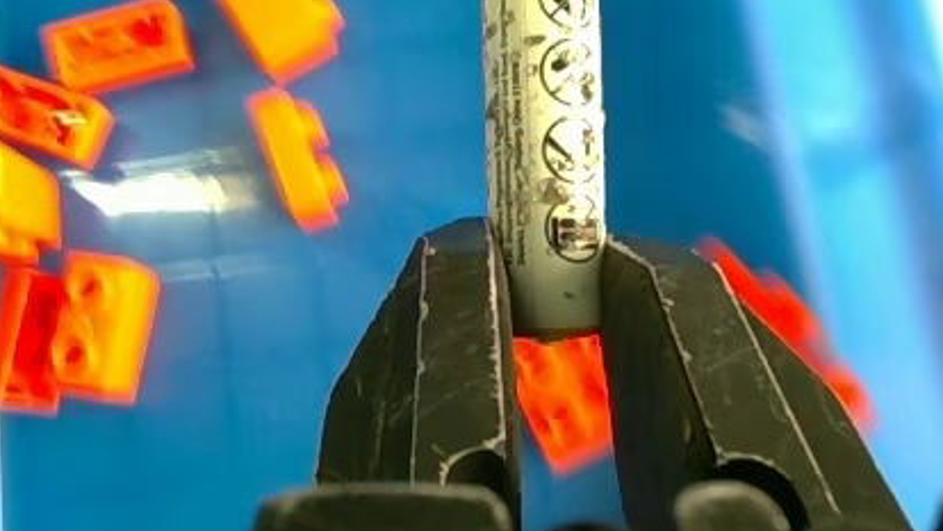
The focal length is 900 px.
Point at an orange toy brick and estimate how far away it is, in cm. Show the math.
Location: (126, 44)
Endpoints: (48, 65), (184, 29)
Size in pixels = sqrt((184 - 48)^2 + (65 - 29)^2) = 141 px
Real size: about 3.3 cm
Distance from the camera = focal length * real size / size in pixels = 900 * 3.3 / 141 = 21.1 cm
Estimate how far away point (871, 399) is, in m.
0.213
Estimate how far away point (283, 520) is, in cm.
6.1
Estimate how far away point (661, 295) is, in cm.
8.4
